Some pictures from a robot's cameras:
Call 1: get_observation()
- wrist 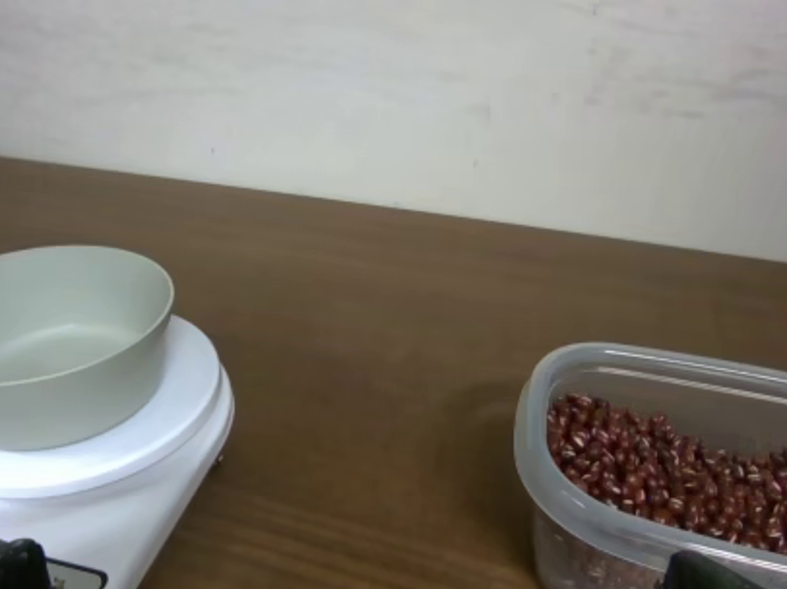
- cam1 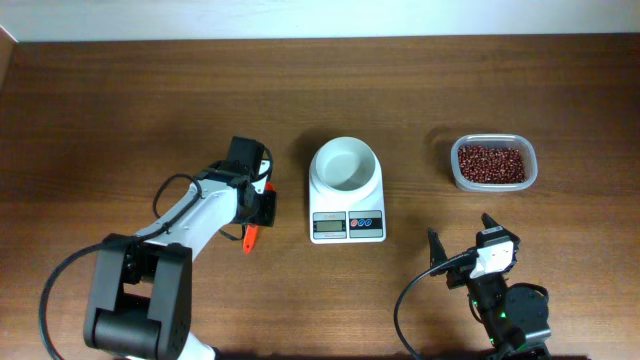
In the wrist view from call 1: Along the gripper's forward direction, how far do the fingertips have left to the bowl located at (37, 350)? 0.227 m
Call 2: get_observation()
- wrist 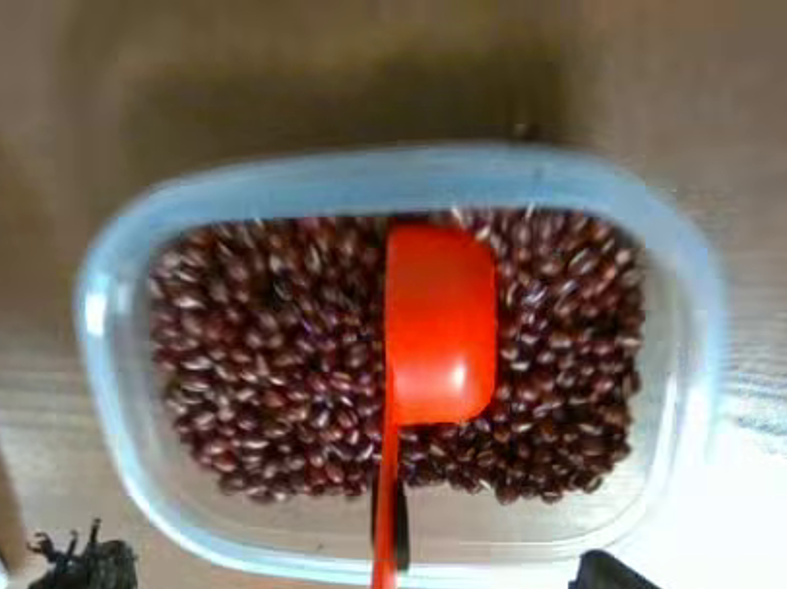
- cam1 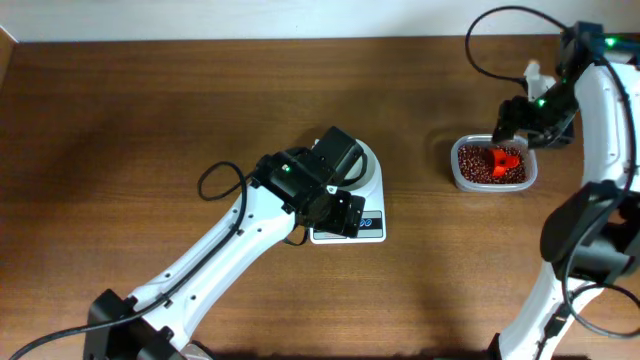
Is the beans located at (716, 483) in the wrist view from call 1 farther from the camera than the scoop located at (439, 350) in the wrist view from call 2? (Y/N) Y
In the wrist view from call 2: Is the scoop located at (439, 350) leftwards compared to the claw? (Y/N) N
